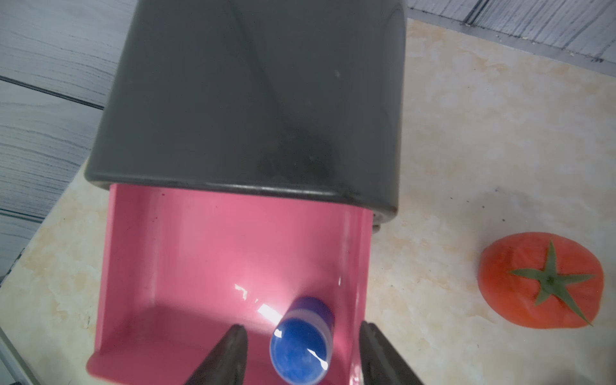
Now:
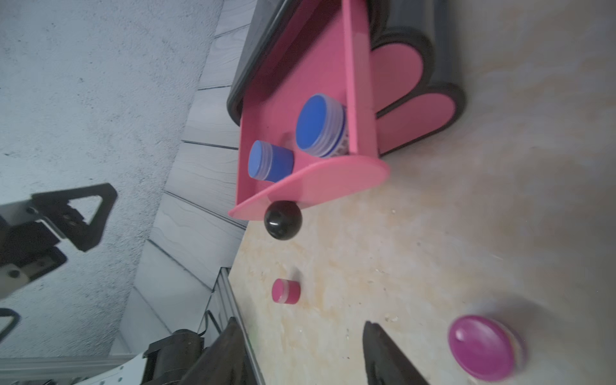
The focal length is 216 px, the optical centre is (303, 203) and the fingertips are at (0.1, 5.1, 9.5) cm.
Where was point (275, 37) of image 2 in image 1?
[238, 193]
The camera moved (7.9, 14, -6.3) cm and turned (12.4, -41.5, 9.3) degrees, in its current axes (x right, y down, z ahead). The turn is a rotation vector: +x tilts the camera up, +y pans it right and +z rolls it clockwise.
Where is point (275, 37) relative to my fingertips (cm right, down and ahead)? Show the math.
In image 1: (238, 193)
Lens distortion: small
Without the rotation = (238, 193) rotated by (-12.4, 41.5, -9.3) degrees = (406, 240)
Disparity in y = 240 - 37 = 203 px
Pixels from centre = 240 - 203 = 37 px
Depth = (focal length * move down - pixels from centre * move ahead) / disparity = (216 * 14 - 37 * (-6.3)) / 203 = (3024 - (-233.1)) / 203 = 3257.1 / 203 = 16.0 cm
Right of the camera ~ -2.1 cm
Down from the camera ~ -11.5 cm
Offset = (right, down, depth) - fingertips = (-2.1, -11.5, 16.0) - (0.1, 5.1, 9.5) = (-2.2, -16.6, 6.5) cm
Between the fingers? no
